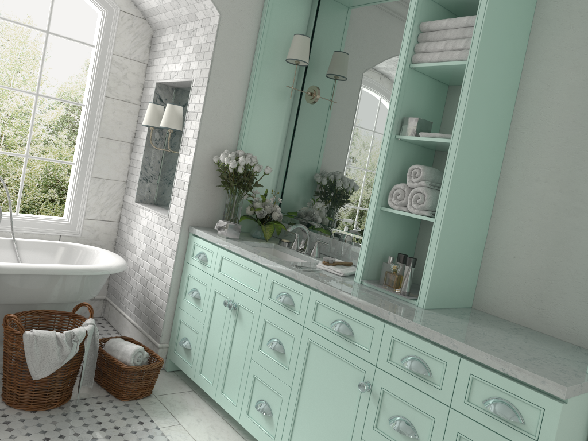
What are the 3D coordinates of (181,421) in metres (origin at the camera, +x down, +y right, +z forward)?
(1.42, -0.71, 3.24)

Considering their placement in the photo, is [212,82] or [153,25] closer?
[212,82]

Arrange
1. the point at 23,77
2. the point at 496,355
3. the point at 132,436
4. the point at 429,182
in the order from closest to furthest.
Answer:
the point at 496,355
the point at 429,182
the point at 132,436
the point at 23,77

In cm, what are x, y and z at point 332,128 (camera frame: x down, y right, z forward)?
(-54, 29, 387)

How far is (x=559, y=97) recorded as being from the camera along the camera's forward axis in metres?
2.60

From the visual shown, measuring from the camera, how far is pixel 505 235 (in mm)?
2733

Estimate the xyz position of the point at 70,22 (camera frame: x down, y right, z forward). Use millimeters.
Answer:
(-3104, -3913, 8924)

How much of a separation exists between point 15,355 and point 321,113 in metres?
2.64

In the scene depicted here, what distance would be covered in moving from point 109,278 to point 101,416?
1.89 meters

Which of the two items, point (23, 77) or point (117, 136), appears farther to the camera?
point (23, 77)

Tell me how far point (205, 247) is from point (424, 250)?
155 centimetres

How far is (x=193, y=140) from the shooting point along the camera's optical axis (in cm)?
387

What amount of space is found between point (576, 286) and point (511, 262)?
1.09ft

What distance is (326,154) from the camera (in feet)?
12.7

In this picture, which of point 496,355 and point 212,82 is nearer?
point 496,355

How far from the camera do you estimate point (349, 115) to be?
12.3 feet

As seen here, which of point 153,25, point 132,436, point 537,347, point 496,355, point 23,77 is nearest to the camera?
point 496,355

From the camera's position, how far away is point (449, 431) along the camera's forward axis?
206 cm

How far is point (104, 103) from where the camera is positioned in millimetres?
4544

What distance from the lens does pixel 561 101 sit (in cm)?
259

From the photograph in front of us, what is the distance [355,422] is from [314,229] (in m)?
1.66

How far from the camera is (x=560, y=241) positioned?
2.51m

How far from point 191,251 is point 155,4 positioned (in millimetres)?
2139
